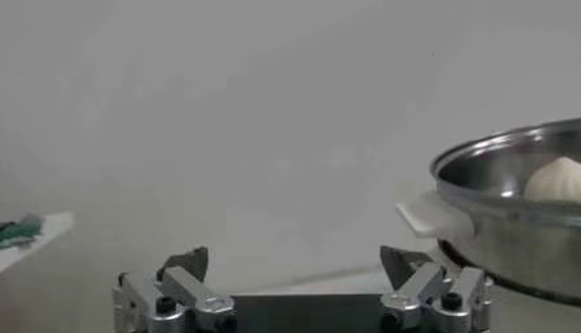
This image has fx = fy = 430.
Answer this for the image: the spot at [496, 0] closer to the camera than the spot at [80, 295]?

yes

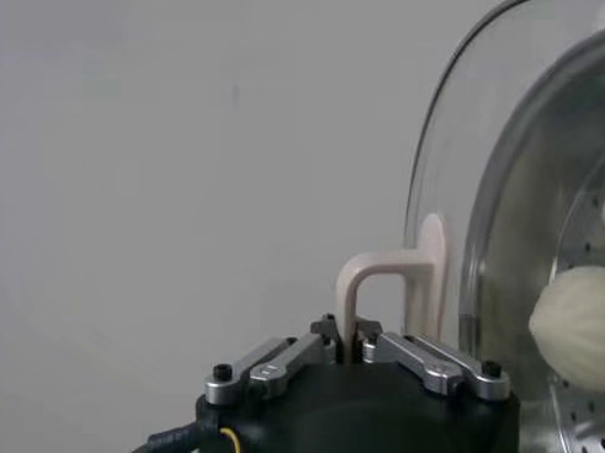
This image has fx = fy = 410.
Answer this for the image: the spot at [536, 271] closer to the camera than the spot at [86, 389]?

yes

